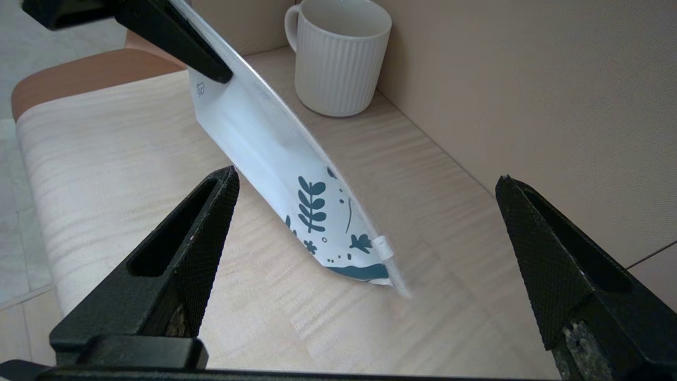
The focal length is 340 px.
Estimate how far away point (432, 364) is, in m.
0.217
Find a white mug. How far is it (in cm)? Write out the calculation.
Location: (341, 89)
Opposite edges: (296, 58), (382, 58)
Apparent span = 382 - 296 = 86 px
Physical span ≈ 8.4 cm
Distance = focal length × physical span / apparent span = 340 × 8.4 / 86 = 33.2 cm
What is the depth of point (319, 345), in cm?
21.8
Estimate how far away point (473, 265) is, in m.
0.269
